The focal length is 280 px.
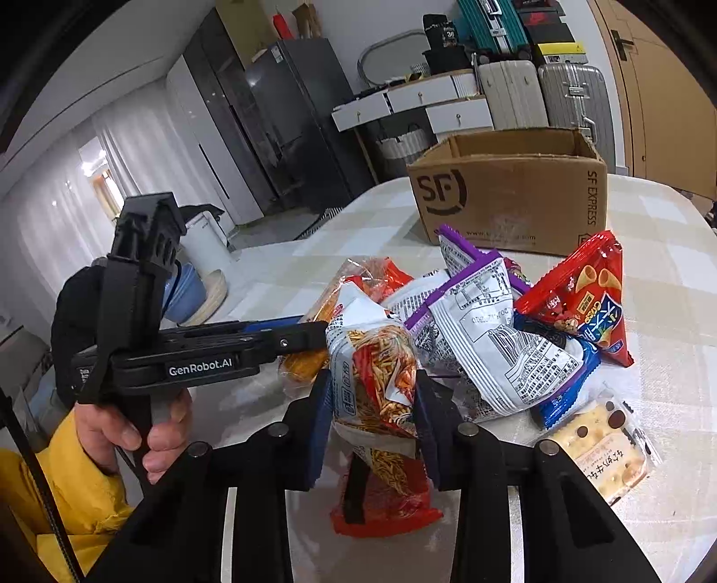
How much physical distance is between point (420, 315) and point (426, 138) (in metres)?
1.937

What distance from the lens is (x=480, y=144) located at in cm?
33.0

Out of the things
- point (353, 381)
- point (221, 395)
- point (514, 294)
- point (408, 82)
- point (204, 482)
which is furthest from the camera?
point (408, 82)

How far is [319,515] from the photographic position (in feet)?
0.477

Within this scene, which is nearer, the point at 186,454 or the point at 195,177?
the point at 186,454

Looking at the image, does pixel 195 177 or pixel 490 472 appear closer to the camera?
pixel 490 472

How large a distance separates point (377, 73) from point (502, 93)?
1.086 meters

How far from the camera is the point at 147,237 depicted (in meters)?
0.108

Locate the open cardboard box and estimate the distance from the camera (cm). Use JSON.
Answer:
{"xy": [511, 197], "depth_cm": 22.3}

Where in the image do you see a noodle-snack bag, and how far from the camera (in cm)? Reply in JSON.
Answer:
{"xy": [381, 372], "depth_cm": 11.1}

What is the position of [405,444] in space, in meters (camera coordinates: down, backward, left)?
(0.061, -0.115, -0.016)

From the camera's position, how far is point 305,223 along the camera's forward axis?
235.3cm

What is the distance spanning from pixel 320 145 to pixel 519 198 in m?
2.121

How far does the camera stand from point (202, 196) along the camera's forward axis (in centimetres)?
291.3

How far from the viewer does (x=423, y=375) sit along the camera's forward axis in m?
0.115

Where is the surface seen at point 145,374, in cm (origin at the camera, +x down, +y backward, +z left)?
(3.0, -9.6, 10.7)

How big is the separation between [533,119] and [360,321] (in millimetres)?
1817

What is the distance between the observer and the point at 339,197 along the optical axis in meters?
2.208

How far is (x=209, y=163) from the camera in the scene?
267.2 cm
